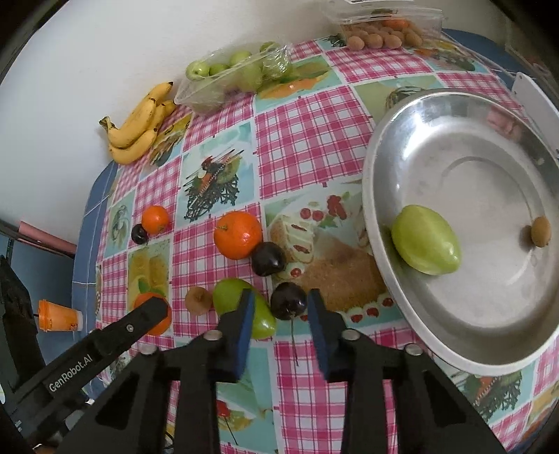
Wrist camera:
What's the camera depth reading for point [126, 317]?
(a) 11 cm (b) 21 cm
a
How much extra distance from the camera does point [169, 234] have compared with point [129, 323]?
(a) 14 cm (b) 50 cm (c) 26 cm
a
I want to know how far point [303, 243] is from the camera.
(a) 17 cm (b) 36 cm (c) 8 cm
a
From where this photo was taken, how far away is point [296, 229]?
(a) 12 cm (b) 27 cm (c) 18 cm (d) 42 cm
c
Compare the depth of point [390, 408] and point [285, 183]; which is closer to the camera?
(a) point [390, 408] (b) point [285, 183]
a
